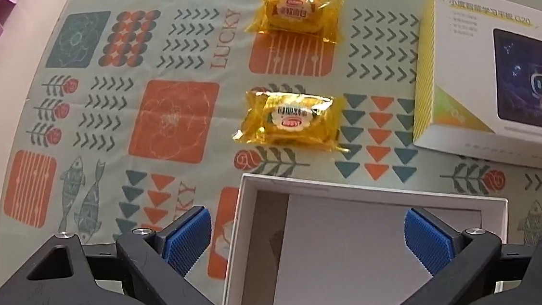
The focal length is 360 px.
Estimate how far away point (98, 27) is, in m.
0.462
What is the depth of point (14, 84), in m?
1.323
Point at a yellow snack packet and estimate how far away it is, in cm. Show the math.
Location: (278, 118)
Opposite edges: (246, 116), (339, 123)
Size in the image = sqrt((339 - 246)**2 + (123 - 116)**2) = 93 px
Real size ~ 9.6 cm
Depth = focal length * real size / size in the image = 360 * 9.6 / 93 = 37.2 cm
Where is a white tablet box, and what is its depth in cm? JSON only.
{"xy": [513, 83], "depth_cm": 32.6}
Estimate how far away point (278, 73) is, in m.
0.419
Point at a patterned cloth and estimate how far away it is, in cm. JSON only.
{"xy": [134, 109], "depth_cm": 41.3}
